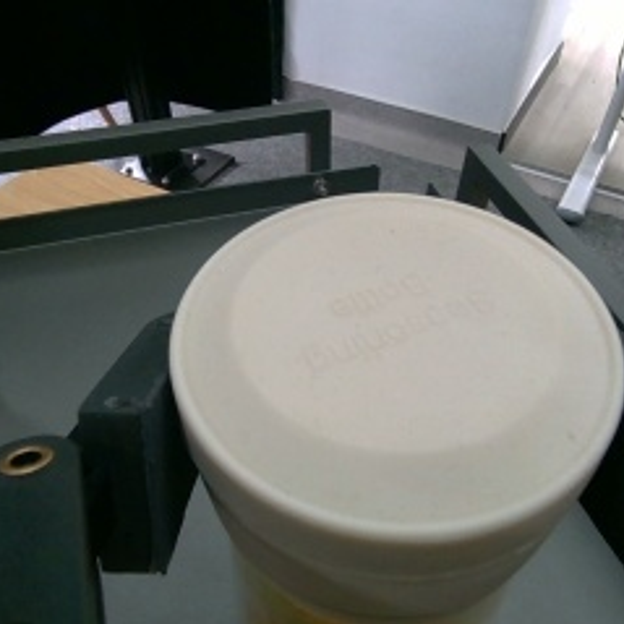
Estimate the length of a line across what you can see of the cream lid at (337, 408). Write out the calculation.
Physical span ≈ 5.4 cm
Edges: (178, 408), (620, 408)
Span in the image = 620 − 178 = 442 px
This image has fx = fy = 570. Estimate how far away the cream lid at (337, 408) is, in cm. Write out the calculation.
Depth = focal length × physical span ÷ span in the image = 570 × 5.4 ÷ 442 = 7.0 cm
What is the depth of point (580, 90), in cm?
217.1
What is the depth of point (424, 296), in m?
0.081
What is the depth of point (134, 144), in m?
0.269
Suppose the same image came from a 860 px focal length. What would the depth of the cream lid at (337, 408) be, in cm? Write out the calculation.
Depth = focal length × physical span ÷ span in the image = 860 × 5.4 ÷ 442 = 10.5 cm
